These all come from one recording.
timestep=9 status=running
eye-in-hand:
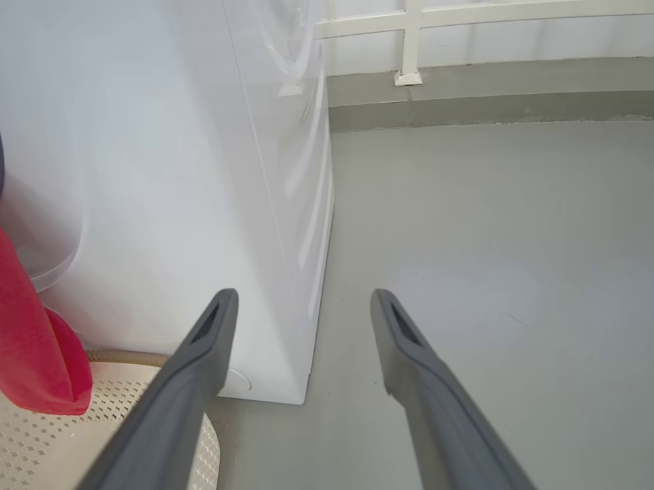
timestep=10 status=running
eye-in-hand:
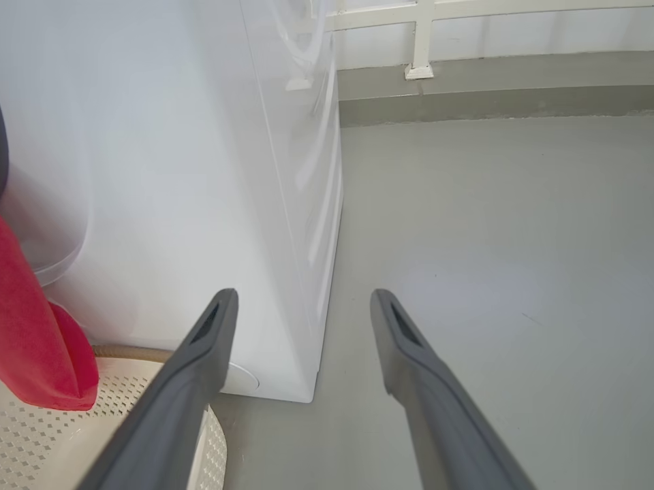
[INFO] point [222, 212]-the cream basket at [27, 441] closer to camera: point [222, 212]
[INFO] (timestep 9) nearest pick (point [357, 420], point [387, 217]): point [357, 420]
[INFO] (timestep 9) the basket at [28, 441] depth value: 13.8 inches
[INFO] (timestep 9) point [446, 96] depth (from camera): 32.5 inches
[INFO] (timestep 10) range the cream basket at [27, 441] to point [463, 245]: 25.3 inches
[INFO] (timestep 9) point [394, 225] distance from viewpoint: 24.3 inches
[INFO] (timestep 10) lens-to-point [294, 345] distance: 11.2 inches
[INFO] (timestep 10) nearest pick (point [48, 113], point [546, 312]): point [48, 113]
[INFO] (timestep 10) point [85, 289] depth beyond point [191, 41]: 5.4 inches
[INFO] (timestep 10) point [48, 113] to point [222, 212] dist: 4.2 inches
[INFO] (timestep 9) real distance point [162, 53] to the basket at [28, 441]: 18.9 inches
